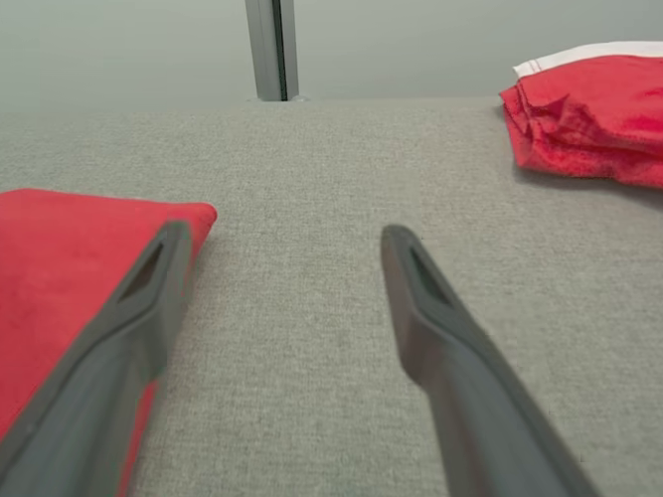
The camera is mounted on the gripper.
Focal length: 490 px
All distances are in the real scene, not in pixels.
dist the spot at pixel <80, 190> to the spot at pixel <376, 201> ... 18.9 centimetres.
depth reading for the spot at pixel <179, 49> ... 67.5 centimetres.
the spot at pixel <333, 207>–the spot at pixel <428, 124> distance ... 13.6 centimetres.
the spot at pixel <494, 480> or the spot at pixel <333, 207> nearer camera ... The spot at pixel <494, 480>.
depth gap the spot at pixel <428, 124> vs the spot at pixel <625, 208> ... 9.4 centimetres.
est. distance the spot at pixel <625, 208> to the spot at pixel <494, 480> ... 25.6 centimetres.
distance from camera to the spot at pixel <80, 190> ... 29.9 centimetres.
